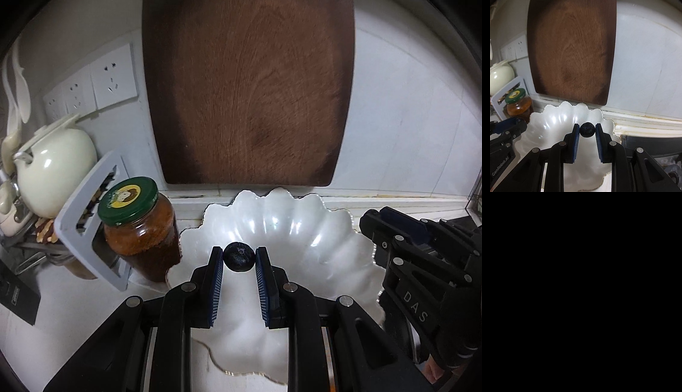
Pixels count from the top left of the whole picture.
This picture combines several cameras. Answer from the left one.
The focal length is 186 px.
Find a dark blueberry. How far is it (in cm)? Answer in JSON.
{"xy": [239, 257], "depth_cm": 11.8}
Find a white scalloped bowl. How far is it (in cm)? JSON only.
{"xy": [316, 241], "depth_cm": 28.9}
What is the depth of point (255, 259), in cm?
12.1
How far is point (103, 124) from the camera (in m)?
0.23
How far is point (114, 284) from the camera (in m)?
0.21
